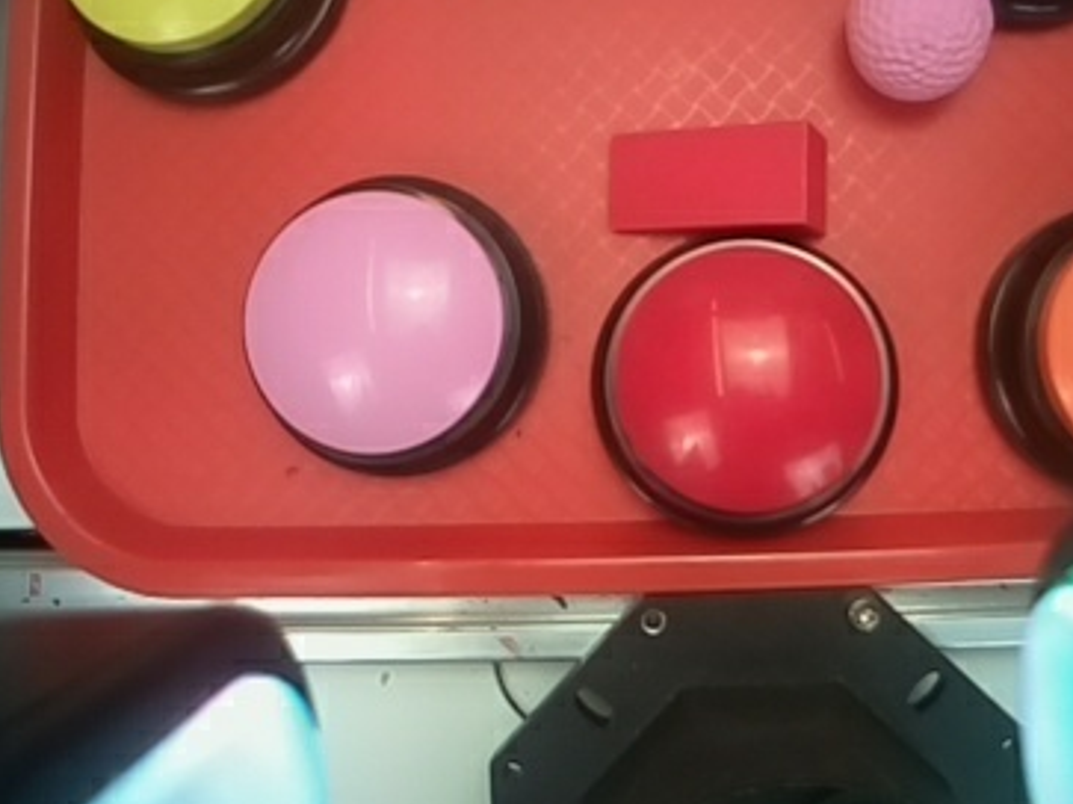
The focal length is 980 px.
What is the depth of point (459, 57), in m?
0.299
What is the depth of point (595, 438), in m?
0.291
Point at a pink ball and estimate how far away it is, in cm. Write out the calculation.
Position in the image: (923, 7)
Edges: (846, 26), (991, 26)
Size in the image = 991 − 846 = 145 px
Actual size ≈ 4.0 cm
Depth = focal length × actual size ÷ size in the image = 980 × 4.0 ÷ 145 = 27.0 cm
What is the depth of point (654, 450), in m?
0.263
